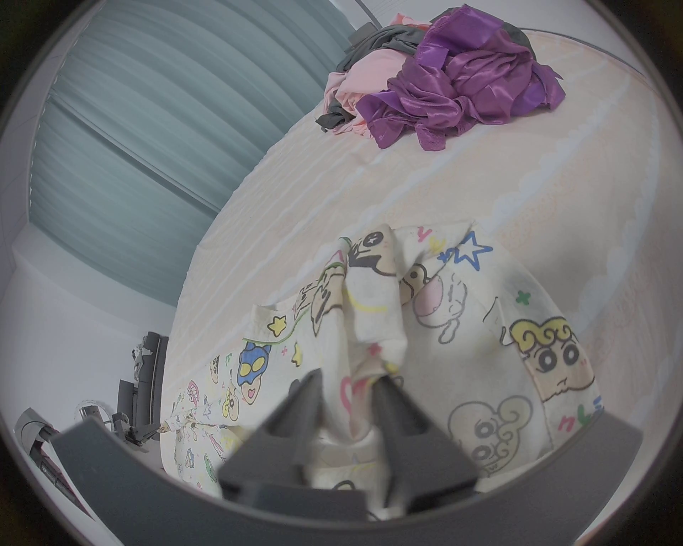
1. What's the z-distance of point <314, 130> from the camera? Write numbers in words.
forty-seven centimetres
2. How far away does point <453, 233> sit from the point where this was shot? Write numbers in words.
ten centimetres
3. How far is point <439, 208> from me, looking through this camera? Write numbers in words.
twelve centimetres
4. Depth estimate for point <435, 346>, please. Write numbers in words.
nine centimetres
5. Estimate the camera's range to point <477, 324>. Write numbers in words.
eight centimetres
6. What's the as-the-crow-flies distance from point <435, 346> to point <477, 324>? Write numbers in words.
three centimetres
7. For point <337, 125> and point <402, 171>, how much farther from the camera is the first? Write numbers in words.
fifteen centimetres
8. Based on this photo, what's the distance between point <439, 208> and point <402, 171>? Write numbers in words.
seven centimetres
